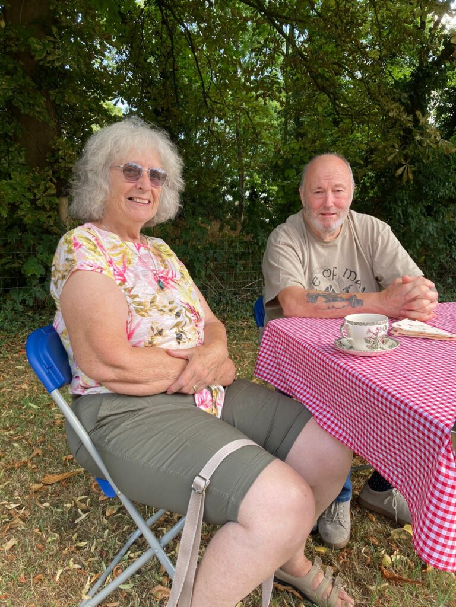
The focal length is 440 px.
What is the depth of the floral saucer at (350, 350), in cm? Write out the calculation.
Endpoints: (334, 345), (399, 344)
Physical size ~ 22.0 cm
Size in the image = sqrt((399 - 334)**2 + (345 - 344)**2) = 65 px
Depth = focal length * physical size / size in the image = 440 * 22.0 / 65 = 148.9 cm
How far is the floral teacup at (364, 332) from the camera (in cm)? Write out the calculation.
Endpoints: (341, 331), (387, 331)
Physical size ~ 15.5 cm
Size in the image = 387 - 341 = 46 px
Depth = focal length * physical size / size in the image = 440 * 15.5 / 46 = 148.3 cm
